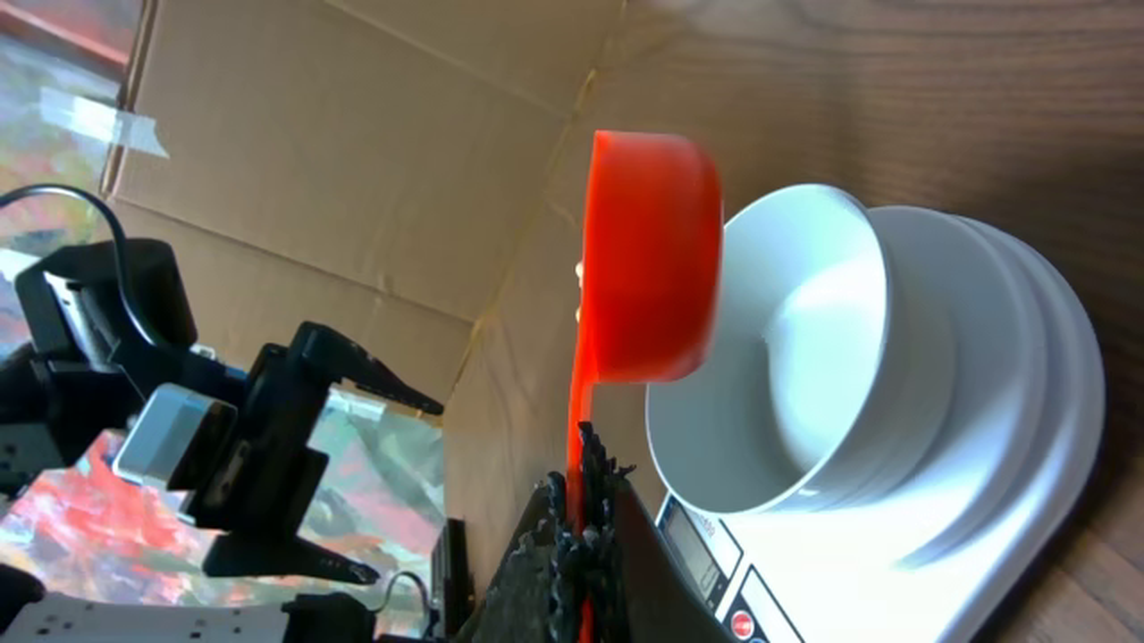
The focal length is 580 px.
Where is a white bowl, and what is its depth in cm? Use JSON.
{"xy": [792, 429], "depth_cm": 22.8}
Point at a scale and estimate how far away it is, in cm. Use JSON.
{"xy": [891, 570], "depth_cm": 19.0}
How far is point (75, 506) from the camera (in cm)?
105.9
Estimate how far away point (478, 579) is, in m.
0.615
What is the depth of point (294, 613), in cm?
51.2
